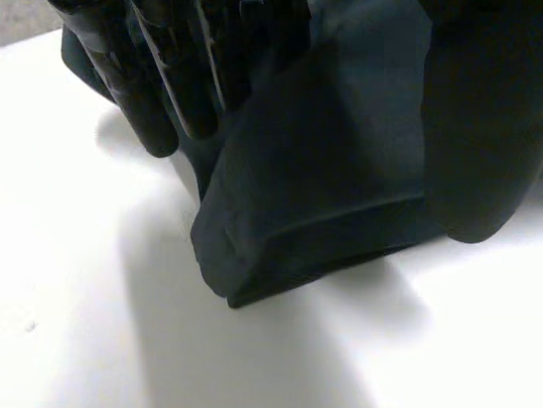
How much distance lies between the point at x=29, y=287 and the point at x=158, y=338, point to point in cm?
About 7.8 centimeters.
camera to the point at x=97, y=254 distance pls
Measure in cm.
About 19.7 centimeters.
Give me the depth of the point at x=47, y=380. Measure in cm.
About 15.2 centimeters.
